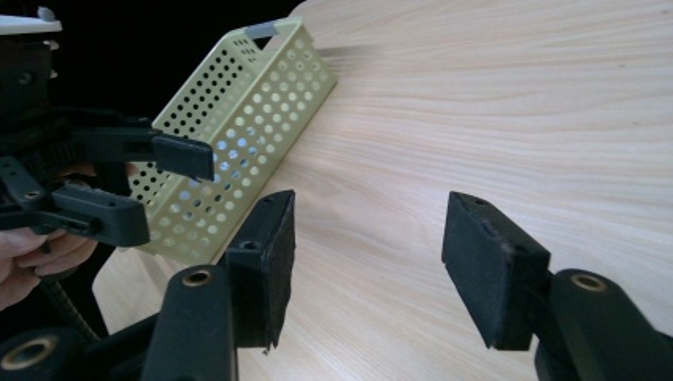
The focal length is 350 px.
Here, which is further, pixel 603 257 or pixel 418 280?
pixel 418 280

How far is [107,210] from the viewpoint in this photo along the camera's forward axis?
0.481 ft

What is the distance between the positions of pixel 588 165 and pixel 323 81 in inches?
11.07

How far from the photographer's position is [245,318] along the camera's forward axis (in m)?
0.073

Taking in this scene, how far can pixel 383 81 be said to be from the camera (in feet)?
1.191

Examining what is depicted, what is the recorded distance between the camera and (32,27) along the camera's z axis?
0.595 ft

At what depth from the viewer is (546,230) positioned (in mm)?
195

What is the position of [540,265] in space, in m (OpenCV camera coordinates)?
(0.040, 0.015, 0.067)

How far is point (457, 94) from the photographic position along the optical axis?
0.953 feet

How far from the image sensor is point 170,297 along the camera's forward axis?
0.202 feet

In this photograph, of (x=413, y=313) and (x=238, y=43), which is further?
(x=238, y=43)

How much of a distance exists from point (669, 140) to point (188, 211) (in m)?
0.357

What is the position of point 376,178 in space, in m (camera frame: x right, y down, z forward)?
(0.035, -0.010, 0.294)

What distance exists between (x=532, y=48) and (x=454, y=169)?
0.392ft

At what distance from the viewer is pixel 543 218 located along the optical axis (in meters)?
0.199

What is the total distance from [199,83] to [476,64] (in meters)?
0.400
